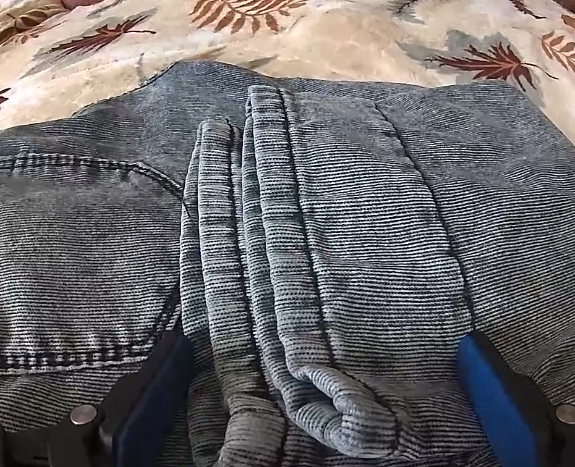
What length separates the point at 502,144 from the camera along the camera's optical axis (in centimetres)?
16.4

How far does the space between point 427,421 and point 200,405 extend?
6.3 centimetres

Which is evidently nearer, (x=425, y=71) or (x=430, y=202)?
(x=430, y=202)

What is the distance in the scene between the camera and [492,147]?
162 millimetres

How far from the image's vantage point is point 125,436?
0.216 ft

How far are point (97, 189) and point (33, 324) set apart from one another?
0.067 m

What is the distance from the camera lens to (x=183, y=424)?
0.306 ft

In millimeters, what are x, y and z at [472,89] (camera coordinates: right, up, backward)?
(109, 87, -196)

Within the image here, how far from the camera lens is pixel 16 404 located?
0.086m

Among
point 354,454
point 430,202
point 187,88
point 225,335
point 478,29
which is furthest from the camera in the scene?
point 478,29

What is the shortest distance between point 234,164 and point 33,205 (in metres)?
0.088

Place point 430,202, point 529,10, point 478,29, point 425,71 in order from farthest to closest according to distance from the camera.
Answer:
point 529,10 → point 478,29 → point 425,71 → point 430,202

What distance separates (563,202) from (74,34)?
0.484 m

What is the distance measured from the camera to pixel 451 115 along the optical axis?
179 millimetres

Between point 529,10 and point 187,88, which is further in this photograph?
point 529,10

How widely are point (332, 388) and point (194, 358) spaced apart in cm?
4.4

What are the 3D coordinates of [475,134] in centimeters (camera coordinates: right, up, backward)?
(9.3, 5.0, -16.9)

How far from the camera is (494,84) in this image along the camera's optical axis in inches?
7.92

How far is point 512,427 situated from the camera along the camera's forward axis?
6.6cm

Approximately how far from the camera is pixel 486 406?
0.080m

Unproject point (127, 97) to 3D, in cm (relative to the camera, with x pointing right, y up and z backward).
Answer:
(-9.8, 8.2, -20.5)

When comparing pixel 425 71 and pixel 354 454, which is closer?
pixel 354 454

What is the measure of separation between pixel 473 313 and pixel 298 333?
5.9 cm
